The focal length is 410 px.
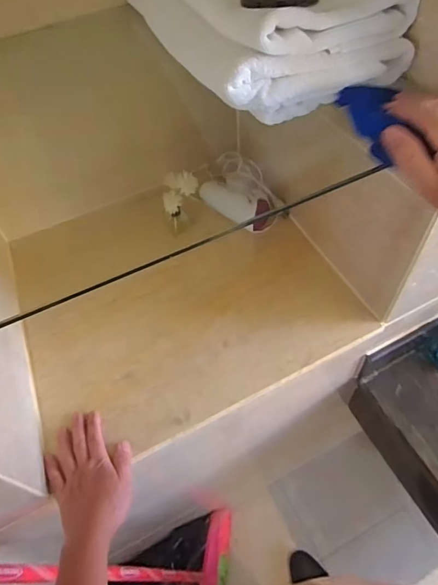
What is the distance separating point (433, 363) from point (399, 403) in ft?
0.391

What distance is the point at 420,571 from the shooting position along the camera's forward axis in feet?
4.627

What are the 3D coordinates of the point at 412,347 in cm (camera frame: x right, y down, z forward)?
(41.5, 10.6, 96.1)

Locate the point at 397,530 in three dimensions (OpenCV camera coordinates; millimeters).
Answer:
(532, 694, 1450)

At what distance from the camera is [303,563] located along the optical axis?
4.450 ft

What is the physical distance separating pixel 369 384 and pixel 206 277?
41.8 cm

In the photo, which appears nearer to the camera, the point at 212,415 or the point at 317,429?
the point at 212,415

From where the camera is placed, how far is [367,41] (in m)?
0.393

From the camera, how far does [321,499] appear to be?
150.6 centimetres

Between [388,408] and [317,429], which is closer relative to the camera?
[388,408]

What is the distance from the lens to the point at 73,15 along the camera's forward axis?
58.5cm

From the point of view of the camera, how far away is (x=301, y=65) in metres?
0.382

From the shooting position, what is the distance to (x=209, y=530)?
1339mm

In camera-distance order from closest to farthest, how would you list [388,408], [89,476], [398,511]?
[89,476] → [388,408] → [398,511]

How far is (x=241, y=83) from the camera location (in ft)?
1.203

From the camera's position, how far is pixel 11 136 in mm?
686

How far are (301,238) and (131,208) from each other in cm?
40.0

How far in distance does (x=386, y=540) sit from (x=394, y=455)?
1.986 ft

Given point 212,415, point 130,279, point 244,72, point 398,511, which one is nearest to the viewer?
point 244,72

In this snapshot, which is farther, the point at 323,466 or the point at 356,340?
the point at 323,466

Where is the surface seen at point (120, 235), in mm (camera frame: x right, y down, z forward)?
(-235, -141, 955)

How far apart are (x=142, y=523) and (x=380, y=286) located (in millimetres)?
908

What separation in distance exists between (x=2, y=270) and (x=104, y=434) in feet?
1.121
